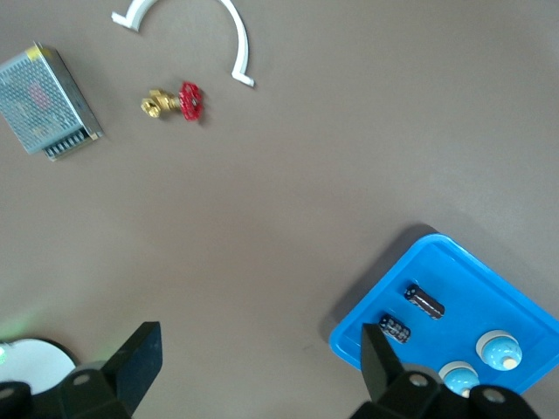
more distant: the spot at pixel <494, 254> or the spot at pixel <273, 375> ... spot at pixel <273, 375>
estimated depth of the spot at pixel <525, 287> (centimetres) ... 55.2
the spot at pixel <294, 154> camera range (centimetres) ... 50.5
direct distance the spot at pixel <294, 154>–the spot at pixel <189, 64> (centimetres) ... 19.7
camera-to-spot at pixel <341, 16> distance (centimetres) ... 45.0
